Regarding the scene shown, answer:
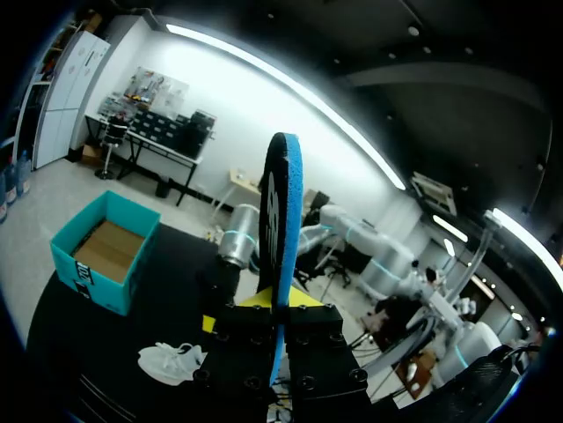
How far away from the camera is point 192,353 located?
0.304 meters

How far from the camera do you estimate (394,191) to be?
440.2 centimetres

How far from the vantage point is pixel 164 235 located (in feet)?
2.521

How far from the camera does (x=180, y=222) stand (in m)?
2.224

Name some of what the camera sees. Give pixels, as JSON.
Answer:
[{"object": "insole", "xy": [284, 220]}]

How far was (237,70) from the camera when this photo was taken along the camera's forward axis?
2294 millimetres

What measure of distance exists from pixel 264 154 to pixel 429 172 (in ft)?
11.778

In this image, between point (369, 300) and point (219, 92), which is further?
point (369, 300)

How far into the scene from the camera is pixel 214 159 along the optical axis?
284.4cm

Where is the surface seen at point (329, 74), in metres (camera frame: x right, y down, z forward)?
(0.797, -2.390, 2.392)

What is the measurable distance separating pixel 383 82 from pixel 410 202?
12.241ft

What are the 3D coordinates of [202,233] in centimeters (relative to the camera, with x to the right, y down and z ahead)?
(-106.9, 22.4, 234.1)

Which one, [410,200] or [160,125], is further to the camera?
[410,200]

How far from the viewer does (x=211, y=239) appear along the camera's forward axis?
2.345 meters

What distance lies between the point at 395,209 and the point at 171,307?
5337 mm

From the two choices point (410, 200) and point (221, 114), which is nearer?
point (221, 114)

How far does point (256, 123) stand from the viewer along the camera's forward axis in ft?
9.154

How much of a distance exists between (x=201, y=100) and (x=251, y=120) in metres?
0.922
